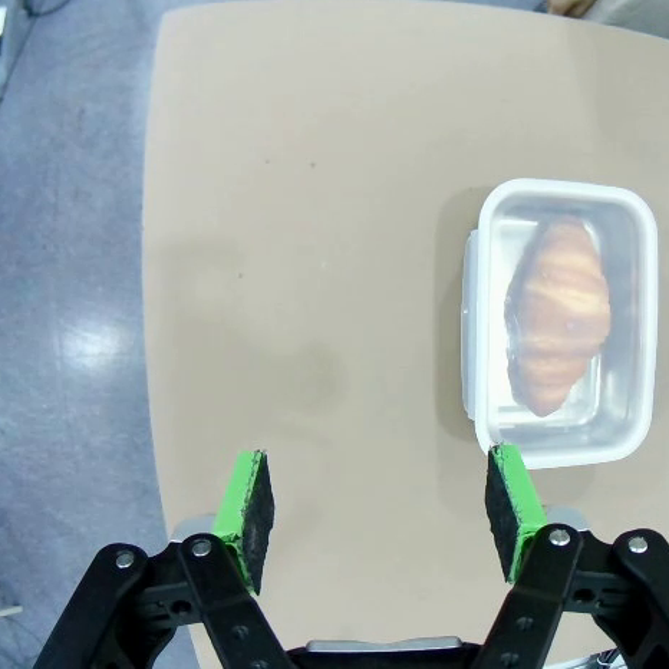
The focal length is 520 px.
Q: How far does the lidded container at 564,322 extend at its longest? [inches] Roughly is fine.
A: I'd guess 8 in.
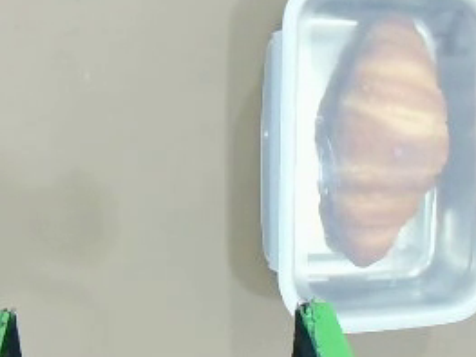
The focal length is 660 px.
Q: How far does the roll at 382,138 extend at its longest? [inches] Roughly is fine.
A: I'd guess 5 in.
